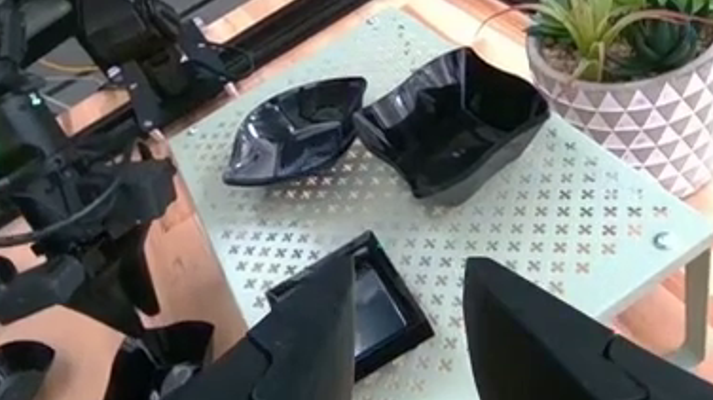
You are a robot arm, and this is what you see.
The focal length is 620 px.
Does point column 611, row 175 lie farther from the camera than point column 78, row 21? No
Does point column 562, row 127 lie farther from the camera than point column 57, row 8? No
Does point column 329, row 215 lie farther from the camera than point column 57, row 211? No
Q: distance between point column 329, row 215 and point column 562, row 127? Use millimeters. About 145 millimeters
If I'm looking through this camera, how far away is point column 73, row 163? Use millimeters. About 445 millimeters
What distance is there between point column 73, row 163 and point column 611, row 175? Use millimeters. About 362 millimeters
